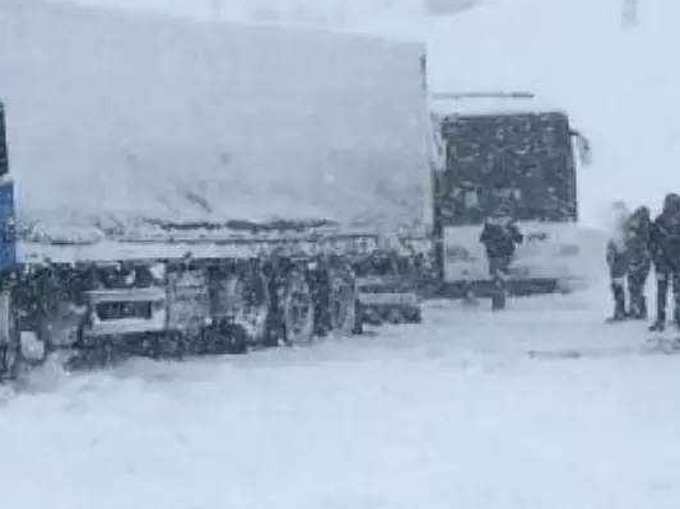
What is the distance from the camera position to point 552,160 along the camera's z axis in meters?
29.7

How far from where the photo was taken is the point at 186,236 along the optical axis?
20.8 metres

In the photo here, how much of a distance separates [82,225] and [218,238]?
2650mm

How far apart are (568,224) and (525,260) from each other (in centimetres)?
89

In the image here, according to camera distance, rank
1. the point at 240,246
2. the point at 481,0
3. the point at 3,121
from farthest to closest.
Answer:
the point at 481,0
the point at 240,246
the point at 3,121

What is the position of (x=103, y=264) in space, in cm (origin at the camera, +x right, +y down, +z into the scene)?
(-222, 9, 1932)

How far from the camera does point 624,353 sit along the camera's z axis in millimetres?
21309

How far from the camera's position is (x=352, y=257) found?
24.3 meters

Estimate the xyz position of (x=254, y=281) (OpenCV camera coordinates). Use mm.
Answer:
(-931, 297, 22308)

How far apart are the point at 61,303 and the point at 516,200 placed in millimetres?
11708

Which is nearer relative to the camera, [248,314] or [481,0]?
[248,314]

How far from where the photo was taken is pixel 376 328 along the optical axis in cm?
2647

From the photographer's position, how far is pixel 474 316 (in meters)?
28.5

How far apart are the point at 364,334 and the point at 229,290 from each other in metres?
3.75

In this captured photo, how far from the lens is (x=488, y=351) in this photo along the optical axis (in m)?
21.3

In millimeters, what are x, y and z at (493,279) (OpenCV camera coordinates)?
(2153, 349, 29065)

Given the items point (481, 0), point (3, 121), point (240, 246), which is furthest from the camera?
point (481, 0)

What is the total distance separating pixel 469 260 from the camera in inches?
1154

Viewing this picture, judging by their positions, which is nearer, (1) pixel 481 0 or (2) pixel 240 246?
(2) pixel 240 246

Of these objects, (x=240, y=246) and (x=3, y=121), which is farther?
(x=240, y=246)

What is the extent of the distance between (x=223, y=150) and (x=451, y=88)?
4039 centimetres

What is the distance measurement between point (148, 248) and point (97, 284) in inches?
28.9

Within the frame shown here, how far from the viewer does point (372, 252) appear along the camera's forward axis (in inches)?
977
